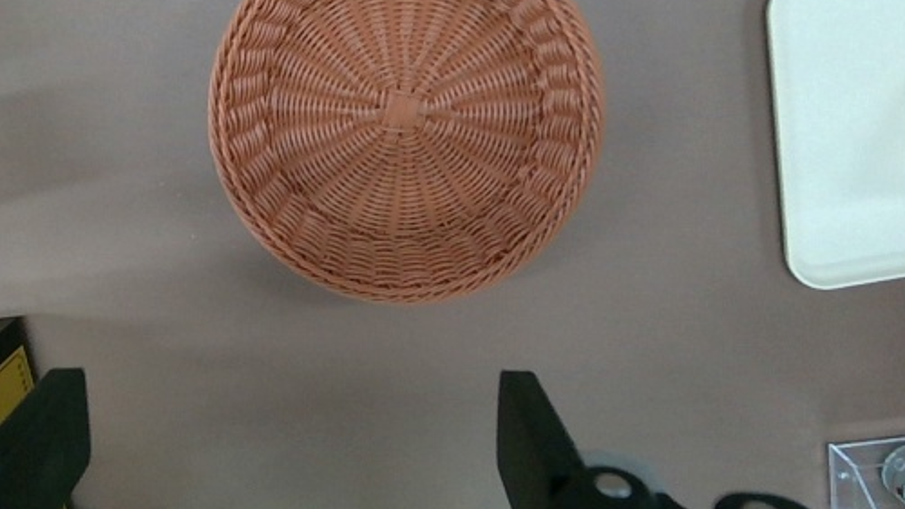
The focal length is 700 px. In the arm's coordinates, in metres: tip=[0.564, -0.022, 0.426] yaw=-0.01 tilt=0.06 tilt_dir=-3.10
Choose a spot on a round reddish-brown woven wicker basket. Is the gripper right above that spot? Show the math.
Round reddish-brown woven wicker basket: at (406, 107)
Going straight down, the gripper lands at: (363, 134)
Error right in the image ≈ 0.034 m
Error up in the image ≈ 0.021 m
Image right, in the arm's axes = (cos(yaw), sin(yaw)) = (cos(-0.01), sin(-0.01)) = (1.000, -0.010)
Image up, in the arm's axes = (-sin(yaw), cos(yaw)) = (0.010, 1.000)
Move = error right × image right + error up × image up = 0.034 × (1.000, -0.010) + 0.021 × (0.010, 1.000) = (0.034, 0.021) m
Goal = tip + move = (0.564, -0.022) + (0.034, 0.021) = (0.598, -0.001) m
Distance to move = √(0.034² + 0.021²) = 0.040 m
Lined up (within 0.02 m)? 0.040 ≥ 0.02, so no
